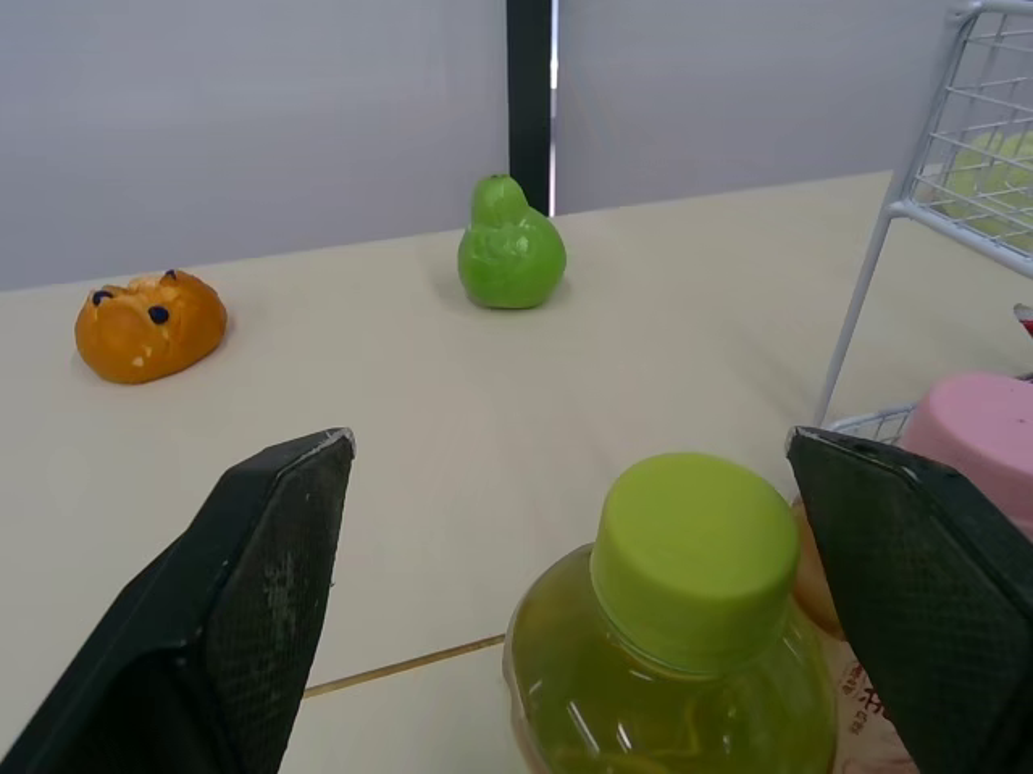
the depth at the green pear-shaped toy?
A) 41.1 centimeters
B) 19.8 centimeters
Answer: A
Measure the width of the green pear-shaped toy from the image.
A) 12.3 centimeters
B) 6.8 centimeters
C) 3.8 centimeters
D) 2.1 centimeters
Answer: B
